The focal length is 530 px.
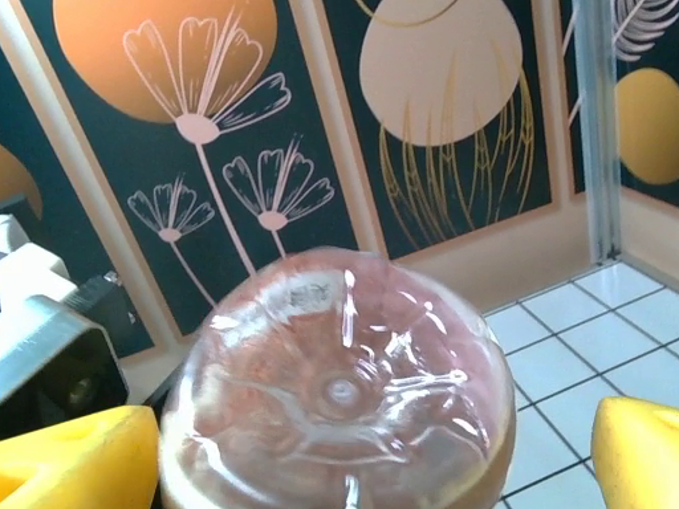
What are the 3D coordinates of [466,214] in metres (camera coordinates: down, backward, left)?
(-0.068, -0.865, -0.211)

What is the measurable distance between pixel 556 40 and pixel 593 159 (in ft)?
0.697

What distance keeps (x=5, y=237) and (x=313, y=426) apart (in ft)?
1.397

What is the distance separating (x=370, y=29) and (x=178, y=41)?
257 mm

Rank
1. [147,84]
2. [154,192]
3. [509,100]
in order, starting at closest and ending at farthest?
[147,84] → [154,192] → [509,100]

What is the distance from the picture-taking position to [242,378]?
0.084 meters

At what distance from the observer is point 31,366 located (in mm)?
129

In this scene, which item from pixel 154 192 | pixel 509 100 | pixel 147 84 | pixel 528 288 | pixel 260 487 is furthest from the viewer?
pixel 528 288

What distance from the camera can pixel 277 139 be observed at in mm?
747

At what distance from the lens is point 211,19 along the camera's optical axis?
0.664m

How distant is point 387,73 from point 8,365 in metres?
0.698

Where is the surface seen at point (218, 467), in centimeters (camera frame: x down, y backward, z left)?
(3.0, -7.5, 1.7)

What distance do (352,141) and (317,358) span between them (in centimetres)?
71.2

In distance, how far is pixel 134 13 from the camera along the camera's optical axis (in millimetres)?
642

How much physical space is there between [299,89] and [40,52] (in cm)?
31.9

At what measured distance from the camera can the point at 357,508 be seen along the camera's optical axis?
7.0 centimetres

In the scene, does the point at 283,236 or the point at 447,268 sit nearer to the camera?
the point at 283,236

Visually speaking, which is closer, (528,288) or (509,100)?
(509,100)

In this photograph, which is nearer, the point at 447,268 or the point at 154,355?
the point at 154,355

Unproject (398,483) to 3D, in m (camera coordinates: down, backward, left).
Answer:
(0.031, -0.072, -0.008)

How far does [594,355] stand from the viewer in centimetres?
70.7

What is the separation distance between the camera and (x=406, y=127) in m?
0.785

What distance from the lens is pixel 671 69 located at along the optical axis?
680 mm
